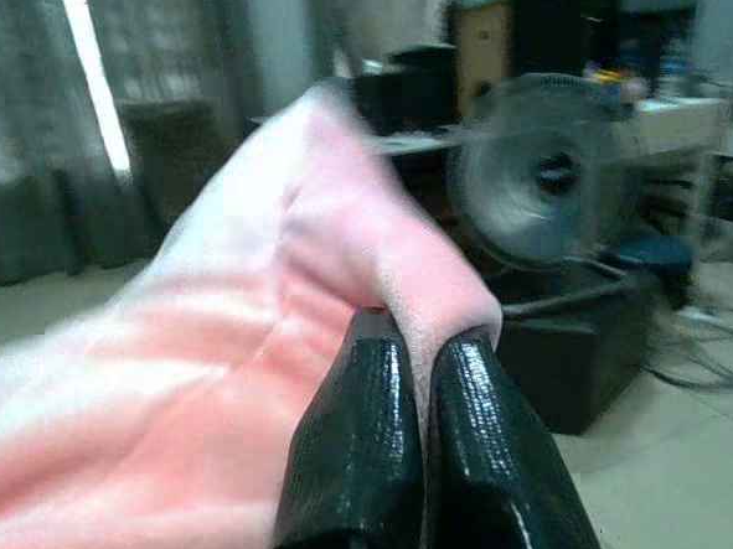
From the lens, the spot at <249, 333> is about 12.0 cm away.
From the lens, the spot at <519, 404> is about 6.6 cm away.
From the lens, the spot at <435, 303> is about 7.9 cm away.
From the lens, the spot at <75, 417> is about 9.7 cm away.
